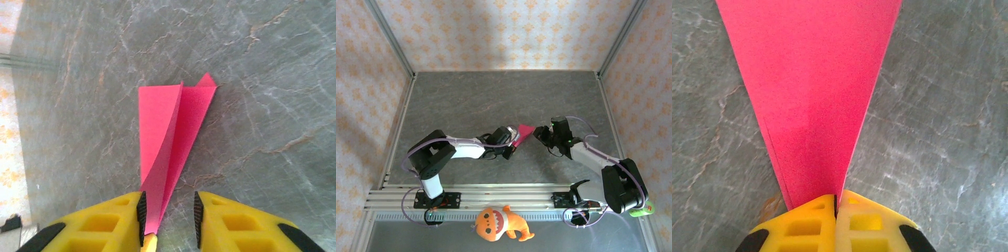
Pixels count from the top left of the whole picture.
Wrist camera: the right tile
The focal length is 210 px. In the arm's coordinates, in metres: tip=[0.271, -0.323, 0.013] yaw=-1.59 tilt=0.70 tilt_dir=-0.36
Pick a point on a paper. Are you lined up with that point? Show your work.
Paper: at (814, 95)
Spot straight below the gripper: (838, 201)
Offset right in the picture ≈ -0.013 m
Offset up in the picture ≈ 0.050 m
Picture right, in the arm's axes = (cos(yaw), sin(yaw)) = (cos(-1.59), sin(-1.59)) = (-0.019, -1.000)
Picture up, in the arm's axes = (-sin(yaw), cos(yaw)) = (1.000, -0.019)
Move = offset right * picture right + offset up * picture up = -0.013 * (-0.019, -1.000) + 0.050 * (1.000, -0.019) = (0.050, 0.012) m
Target = tip + move = (0.271, -0.323) + (0.050, 0.012) = (0.321, -0.311) m
Length of the move = sqrt(0.050^2 + 0.012^2) = 0.051 m
Lined up (within 0.02 m)? 0.051 >= 0.02, so no
